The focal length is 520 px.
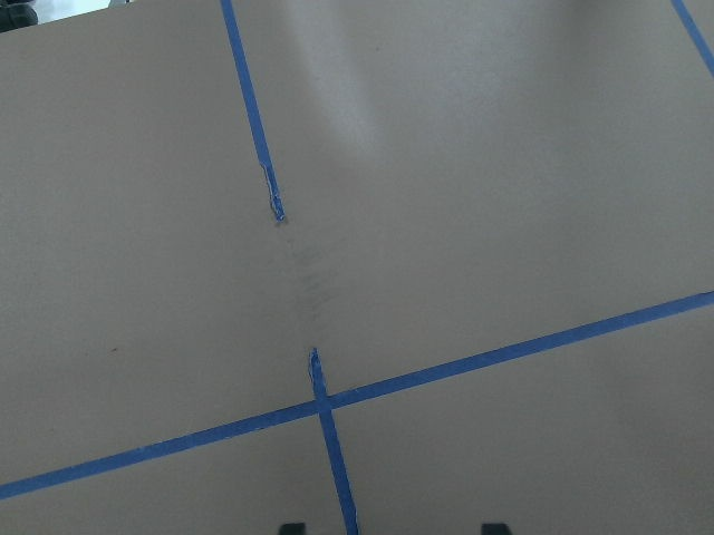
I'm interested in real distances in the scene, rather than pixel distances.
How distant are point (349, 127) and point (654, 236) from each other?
0.262 m

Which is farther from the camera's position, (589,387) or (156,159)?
(156,159)

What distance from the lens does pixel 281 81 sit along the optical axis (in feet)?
1.511

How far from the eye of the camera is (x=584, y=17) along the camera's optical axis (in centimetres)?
46.9

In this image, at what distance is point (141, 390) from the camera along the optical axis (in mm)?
389

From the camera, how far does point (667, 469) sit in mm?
362

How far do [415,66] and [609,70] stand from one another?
0.555 feet

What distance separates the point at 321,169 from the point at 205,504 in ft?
0.886

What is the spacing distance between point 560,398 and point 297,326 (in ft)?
0.661

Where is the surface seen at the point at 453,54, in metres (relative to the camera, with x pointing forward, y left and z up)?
(0.463, -0.086, 0.193)

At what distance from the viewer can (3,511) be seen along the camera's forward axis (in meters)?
0.367

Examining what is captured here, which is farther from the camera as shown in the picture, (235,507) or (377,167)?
(377,167)

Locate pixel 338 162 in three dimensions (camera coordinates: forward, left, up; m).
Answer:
(0.437, 0.016, 0.091)

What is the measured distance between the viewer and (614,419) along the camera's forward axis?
372 mm

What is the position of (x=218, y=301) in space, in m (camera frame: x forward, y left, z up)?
(0.406, 0.109, -0.024)

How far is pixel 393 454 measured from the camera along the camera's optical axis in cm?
37.1

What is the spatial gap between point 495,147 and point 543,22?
136mm

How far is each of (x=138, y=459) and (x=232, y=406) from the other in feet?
0.249

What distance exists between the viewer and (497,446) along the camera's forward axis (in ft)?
1.214

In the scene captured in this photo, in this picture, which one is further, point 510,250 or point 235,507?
point 510,250

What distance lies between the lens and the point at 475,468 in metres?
0.367

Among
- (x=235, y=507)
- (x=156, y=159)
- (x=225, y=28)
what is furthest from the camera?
(x=225, y=28)

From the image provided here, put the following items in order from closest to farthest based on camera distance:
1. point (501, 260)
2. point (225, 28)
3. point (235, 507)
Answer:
point (235, 507) < point (501, 260) < point (225, 28)
